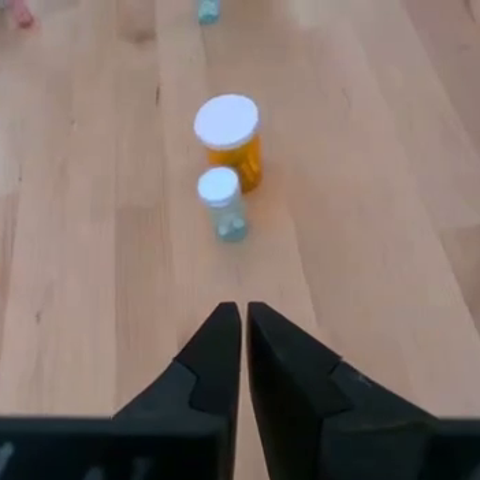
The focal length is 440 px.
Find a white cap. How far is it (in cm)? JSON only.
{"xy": [227, 118], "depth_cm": 30.5}
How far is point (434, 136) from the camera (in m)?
0.34
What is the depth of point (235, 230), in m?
0.32
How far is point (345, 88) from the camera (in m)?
0.38
